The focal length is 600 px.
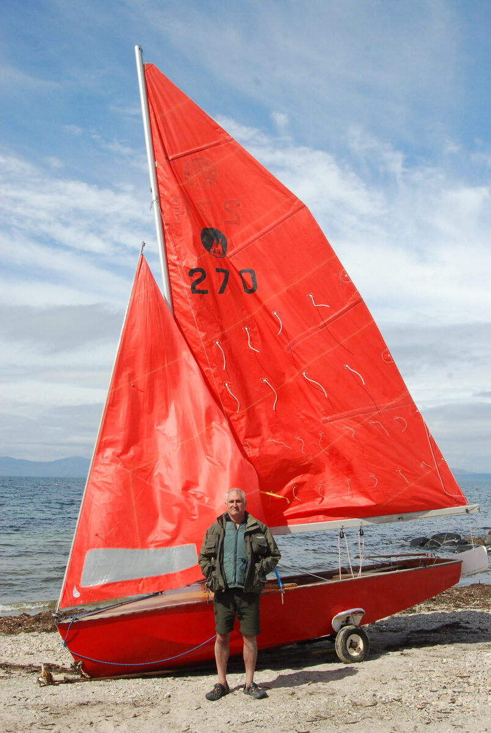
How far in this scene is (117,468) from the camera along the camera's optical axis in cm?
602

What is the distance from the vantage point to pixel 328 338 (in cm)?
713

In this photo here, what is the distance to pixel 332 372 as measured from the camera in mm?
7051

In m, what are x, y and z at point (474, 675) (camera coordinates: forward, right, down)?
(5.76, 2.21, 2.98)

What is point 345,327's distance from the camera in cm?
723

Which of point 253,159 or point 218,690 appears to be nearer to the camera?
point 218,690

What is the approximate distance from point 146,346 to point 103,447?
1152 millimetres

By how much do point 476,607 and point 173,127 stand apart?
893cm

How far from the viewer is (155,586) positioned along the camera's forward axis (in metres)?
5.79

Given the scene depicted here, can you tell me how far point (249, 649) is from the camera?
5.24m

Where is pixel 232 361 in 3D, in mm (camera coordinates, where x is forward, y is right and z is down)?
(6824, -154, -56)

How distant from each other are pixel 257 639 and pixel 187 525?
136 centimetres

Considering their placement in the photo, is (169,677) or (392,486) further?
(392,486)

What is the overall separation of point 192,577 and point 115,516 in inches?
37.5

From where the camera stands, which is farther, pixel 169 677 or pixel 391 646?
pixel 391 646

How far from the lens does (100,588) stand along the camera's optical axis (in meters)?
5.68

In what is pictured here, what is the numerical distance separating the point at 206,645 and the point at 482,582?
368 inches

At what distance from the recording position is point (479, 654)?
657cm

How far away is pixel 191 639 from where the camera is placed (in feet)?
19.0

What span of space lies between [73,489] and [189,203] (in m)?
78.4

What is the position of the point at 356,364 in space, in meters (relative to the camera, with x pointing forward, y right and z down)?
(7.16, 1.33, -0.02)
